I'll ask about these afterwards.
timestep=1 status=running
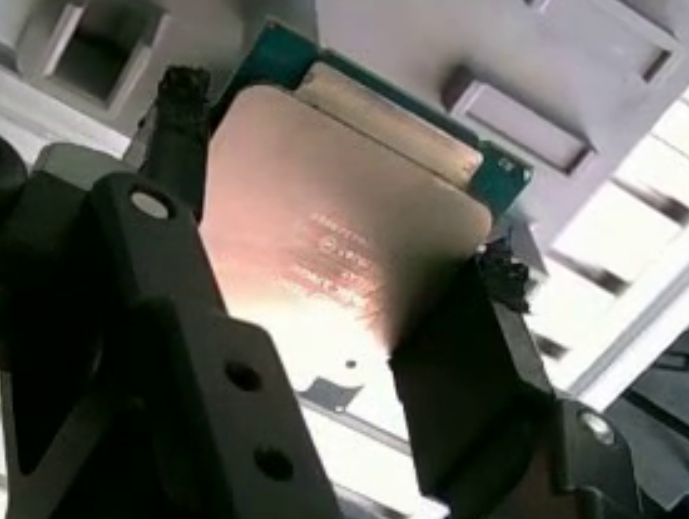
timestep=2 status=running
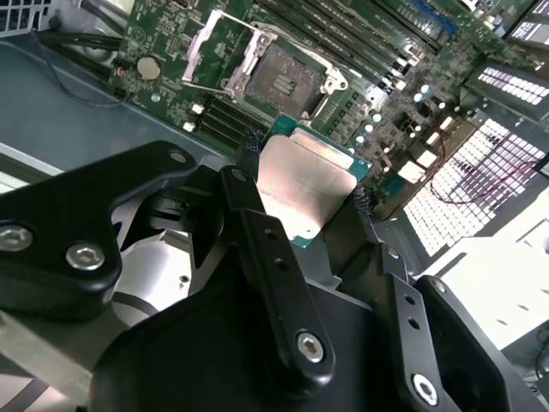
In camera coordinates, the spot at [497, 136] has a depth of 28 cm.
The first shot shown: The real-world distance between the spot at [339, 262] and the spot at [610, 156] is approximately 27 cm.
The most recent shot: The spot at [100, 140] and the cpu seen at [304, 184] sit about 20 cm from each other.
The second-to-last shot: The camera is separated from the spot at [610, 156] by 39 cm.
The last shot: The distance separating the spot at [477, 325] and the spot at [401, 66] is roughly 27 cm.
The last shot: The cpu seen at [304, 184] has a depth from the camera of 14 cm.
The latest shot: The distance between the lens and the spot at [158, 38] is 30 cm.
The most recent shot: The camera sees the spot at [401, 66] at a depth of 30 cm.
